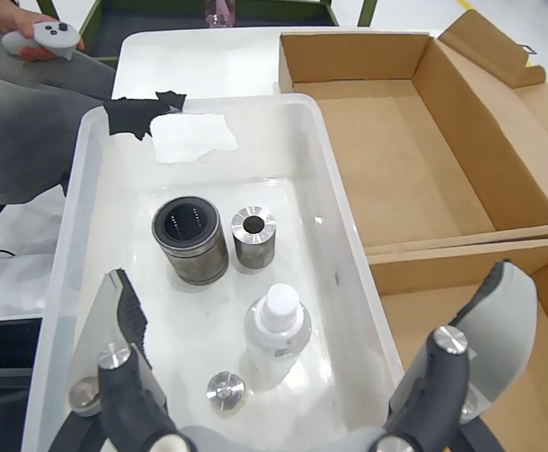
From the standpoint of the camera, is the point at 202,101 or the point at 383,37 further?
the point at 383,37

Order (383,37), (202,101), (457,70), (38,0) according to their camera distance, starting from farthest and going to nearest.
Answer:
(38,0), (383,37), (457,70), (202,101)

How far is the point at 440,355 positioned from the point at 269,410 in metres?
0.199

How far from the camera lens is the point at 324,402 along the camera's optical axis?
0.234 m

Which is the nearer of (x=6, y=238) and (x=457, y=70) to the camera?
(x=457, y=70)

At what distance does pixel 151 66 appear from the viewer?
0.470 meters

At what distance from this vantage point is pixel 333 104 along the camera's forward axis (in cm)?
42.5

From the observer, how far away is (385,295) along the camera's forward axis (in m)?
0.279

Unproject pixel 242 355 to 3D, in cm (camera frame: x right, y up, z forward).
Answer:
(-2.8, -11.0, 25.4)

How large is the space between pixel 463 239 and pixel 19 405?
2.292 ft

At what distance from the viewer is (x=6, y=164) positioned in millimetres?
462

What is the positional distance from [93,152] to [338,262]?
0.216m

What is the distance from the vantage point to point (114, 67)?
2.239ft

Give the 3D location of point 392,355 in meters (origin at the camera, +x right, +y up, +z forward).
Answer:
(0.067, -0.073, 0.162)

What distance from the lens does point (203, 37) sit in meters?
0.513

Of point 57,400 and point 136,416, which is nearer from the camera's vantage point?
point 136,416

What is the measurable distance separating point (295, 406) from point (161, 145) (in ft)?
0.859

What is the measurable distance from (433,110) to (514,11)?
2847mm

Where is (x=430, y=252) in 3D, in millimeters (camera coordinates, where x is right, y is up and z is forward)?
(123, -20, 230)

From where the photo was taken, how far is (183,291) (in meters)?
0.285

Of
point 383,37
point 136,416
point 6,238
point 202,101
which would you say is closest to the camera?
point 136,416

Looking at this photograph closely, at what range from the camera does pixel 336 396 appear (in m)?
0.235

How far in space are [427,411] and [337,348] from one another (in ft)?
0.635
